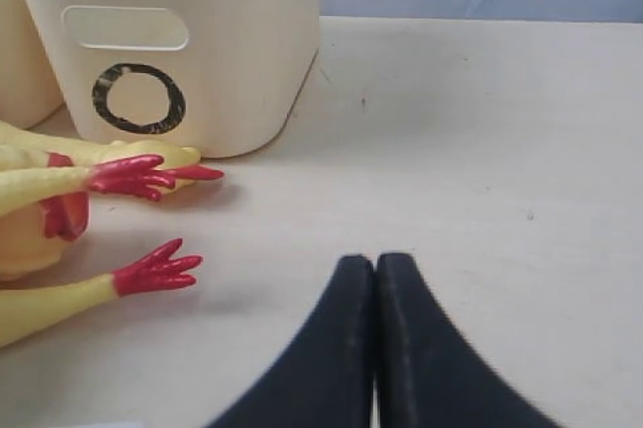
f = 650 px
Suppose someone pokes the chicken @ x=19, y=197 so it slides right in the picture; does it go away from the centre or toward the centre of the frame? toward the centre
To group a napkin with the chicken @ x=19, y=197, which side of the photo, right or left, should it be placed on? left
